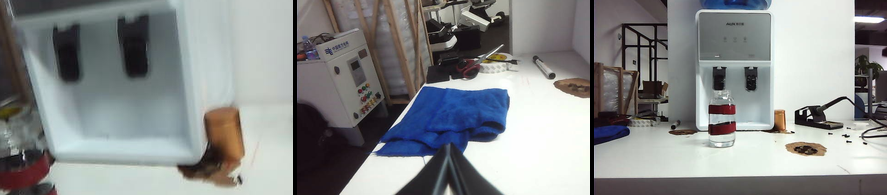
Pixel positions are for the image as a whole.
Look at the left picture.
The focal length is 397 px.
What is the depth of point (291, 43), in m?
0.663
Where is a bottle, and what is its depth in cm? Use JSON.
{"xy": [20, 172], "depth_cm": 41.2}
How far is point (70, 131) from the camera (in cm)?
64.4
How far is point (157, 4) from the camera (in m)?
0.457
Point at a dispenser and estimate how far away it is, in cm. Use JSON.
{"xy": [107, 41], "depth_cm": 55.7}
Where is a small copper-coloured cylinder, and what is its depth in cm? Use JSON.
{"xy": [225, 133], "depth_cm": 52.9}
